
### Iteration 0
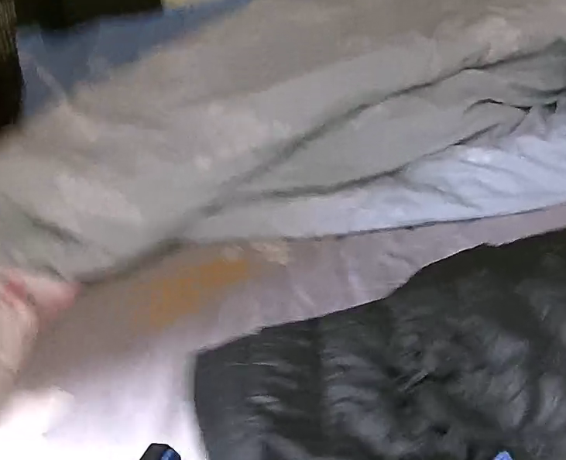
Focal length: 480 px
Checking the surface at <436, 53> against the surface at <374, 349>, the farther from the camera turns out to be the surface at <436, 53>.
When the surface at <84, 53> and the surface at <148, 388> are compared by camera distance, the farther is the surface at <84, 53>.

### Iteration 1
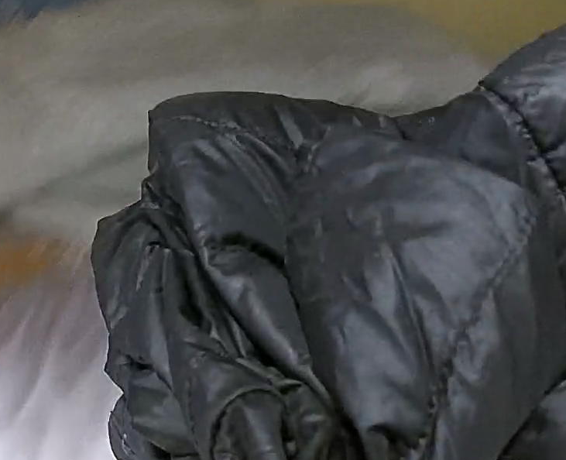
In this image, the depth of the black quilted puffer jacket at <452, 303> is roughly 9 cm.
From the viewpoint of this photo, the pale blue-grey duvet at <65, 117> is 59 cm away.
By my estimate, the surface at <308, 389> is 9 cm from the camera.
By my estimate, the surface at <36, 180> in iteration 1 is 59 cm from the camera.
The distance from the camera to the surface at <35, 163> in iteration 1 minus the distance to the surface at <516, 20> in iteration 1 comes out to -38 cm.
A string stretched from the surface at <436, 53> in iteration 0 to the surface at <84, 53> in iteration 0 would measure 72 cm.
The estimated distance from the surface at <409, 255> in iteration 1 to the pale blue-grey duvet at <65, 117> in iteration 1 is 61 cm.
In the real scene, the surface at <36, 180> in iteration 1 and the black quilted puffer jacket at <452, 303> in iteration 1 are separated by 63 cm, point to point.
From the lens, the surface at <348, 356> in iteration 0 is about 27 cm away.
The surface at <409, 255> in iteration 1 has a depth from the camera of 10 cm.
